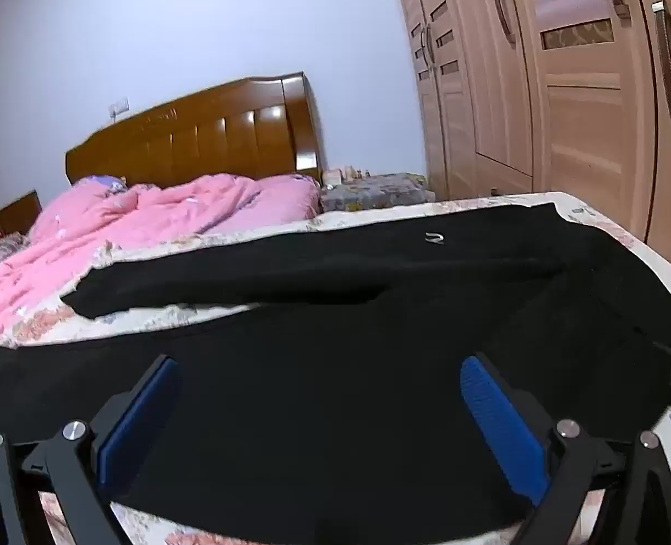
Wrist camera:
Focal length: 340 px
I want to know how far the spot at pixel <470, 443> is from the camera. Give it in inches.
7.3 inches
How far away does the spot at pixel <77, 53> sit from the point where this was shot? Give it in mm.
1500 millimetres
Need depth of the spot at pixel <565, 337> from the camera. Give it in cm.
23.4 centimetres
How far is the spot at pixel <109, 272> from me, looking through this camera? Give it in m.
0.526 metres
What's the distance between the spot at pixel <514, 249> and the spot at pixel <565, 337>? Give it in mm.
162 millimetres
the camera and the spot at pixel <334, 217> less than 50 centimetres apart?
no
